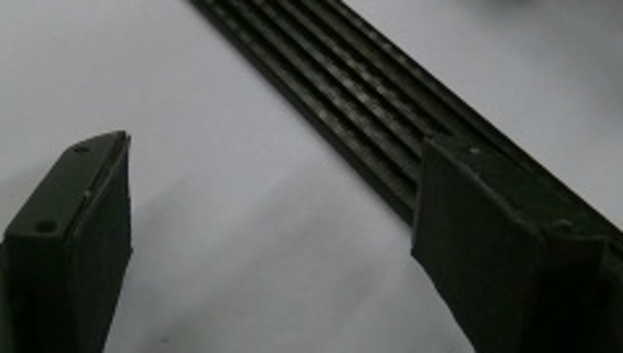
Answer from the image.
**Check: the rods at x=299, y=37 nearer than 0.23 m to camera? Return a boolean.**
true

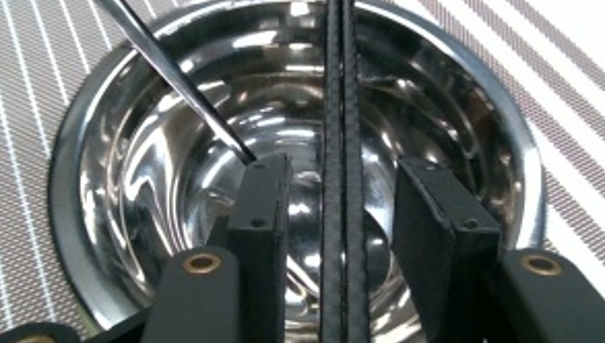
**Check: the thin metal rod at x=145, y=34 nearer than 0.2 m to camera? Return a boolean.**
true

